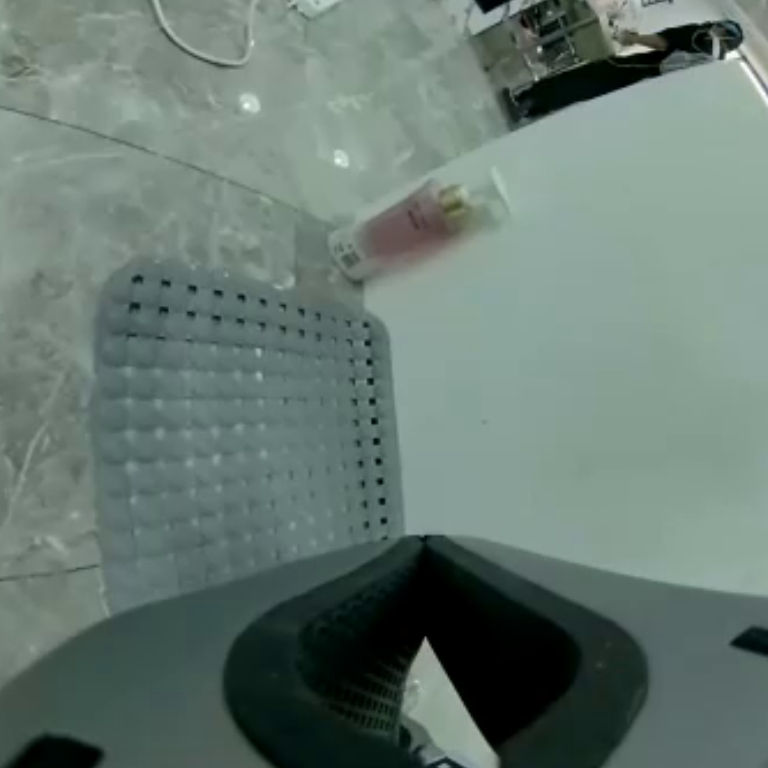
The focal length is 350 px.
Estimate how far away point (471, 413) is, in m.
0.42
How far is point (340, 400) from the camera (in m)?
0.46
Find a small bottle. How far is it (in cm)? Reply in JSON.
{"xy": [437, 213], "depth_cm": 39.5}
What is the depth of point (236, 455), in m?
0.33
